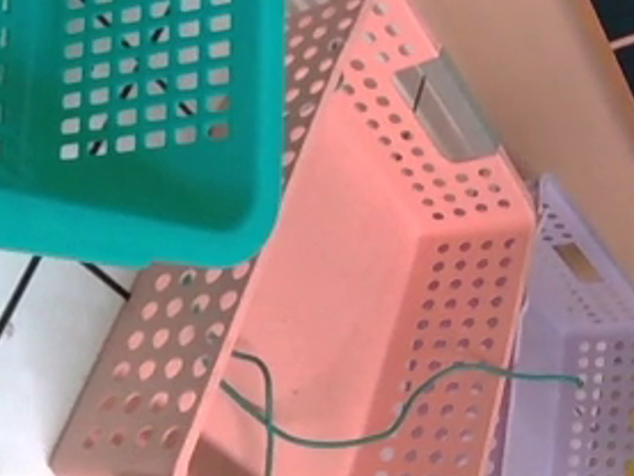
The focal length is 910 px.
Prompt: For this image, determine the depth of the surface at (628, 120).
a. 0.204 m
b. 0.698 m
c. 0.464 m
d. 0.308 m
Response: b

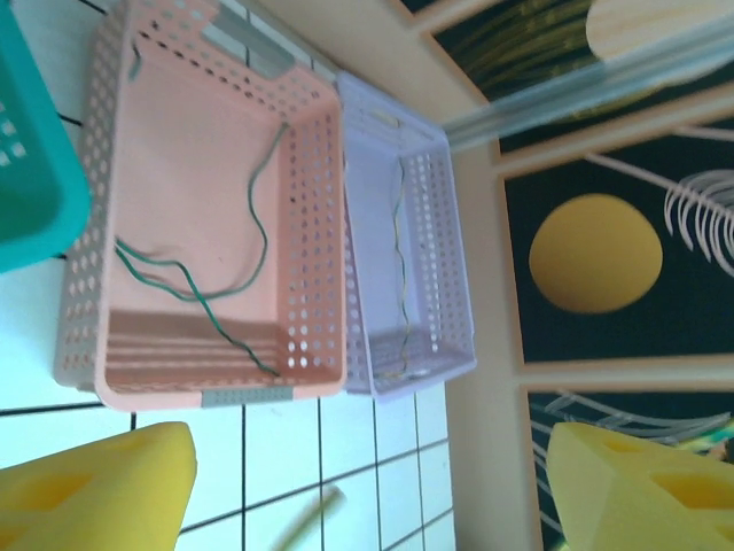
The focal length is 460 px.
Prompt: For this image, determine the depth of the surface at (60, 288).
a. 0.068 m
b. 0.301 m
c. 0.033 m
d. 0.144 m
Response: b

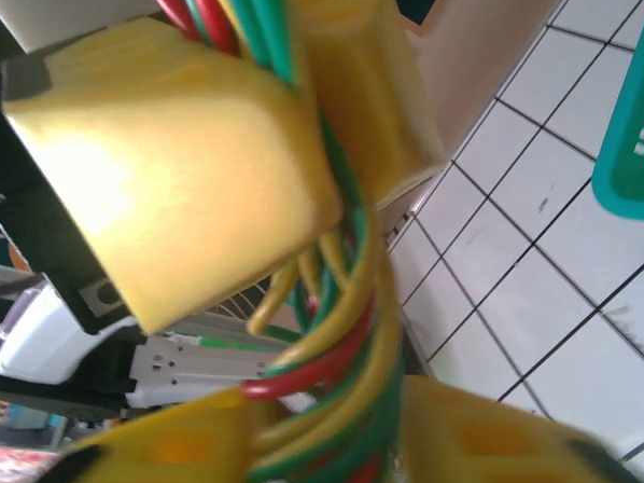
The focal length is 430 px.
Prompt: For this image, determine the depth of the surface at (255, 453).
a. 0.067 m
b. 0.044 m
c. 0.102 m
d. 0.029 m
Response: a

